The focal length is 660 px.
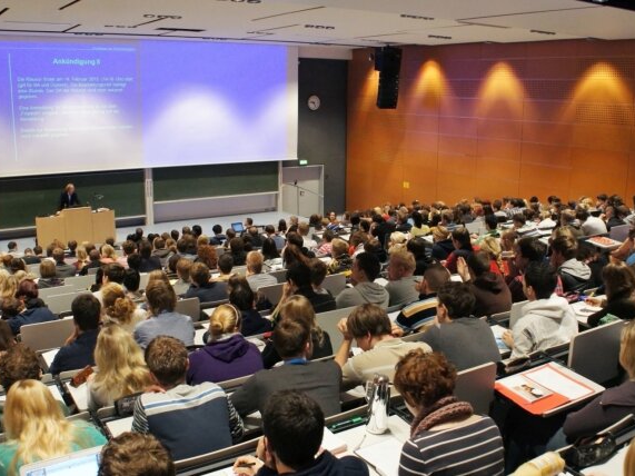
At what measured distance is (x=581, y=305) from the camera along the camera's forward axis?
498 cm

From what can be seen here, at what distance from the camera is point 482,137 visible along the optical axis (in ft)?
46.9

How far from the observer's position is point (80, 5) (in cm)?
904

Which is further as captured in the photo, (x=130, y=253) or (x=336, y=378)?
(x=130, y=253)

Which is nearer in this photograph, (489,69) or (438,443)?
(438,443)

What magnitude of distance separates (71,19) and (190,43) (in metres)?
4.63

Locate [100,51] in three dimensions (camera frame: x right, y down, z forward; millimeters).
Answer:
(-4559, -3921, 14119)

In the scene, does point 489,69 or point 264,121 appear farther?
point 264,121

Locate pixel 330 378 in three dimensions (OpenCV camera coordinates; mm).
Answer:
(66, 692, 3259)

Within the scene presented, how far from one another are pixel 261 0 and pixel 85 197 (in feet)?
26.7

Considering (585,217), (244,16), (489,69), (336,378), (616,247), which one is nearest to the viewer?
(336,378)

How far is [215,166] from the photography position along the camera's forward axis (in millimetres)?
16346

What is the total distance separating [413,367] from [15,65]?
13.0 metres

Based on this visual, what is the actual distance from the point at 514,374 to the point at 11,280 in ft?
16.4

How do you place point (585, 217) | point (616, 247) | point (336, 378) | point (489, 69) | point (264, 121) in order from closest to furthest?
point (336, 378) < point (616, 247) < point (585, 217) < point (489, 69) < point (264, 121)

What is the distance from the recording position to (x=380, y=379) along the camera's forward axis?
3126 mm

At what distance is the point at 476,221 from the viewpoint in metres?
10.1

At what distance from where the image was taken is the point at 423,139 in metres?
15.8

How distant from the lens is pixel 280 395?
7.75 feet

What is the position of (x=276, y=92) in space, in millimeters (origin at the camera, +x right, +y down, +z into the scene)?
(-1018, -3606, 16514)

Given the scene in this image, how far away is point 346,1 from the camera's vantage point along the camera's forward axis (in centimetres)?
761

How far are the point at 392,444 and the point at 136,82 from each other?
13265 millimetres

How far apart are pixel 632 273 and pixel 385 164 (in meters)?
12.9
